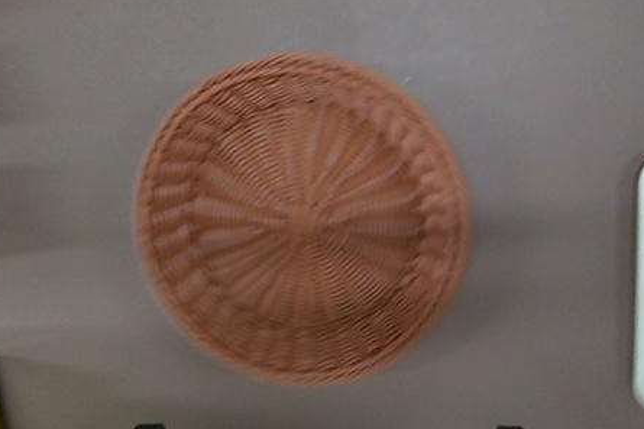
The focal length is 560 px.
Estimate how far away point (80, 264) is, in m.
0.56
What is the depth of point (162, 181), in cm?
49.4
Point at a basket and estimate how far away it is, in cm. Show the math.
Location: (304, 221)
Edges: (136, 218), (468, 218)
Size in pixels = 468 - 136 = 332 px
Actual size ≈ 28.9 cm
Distance = focal length × actual size / size in pixels = 560 × 28.9 / 332 = 48.7 cm
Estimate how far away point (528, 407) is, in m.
0.58
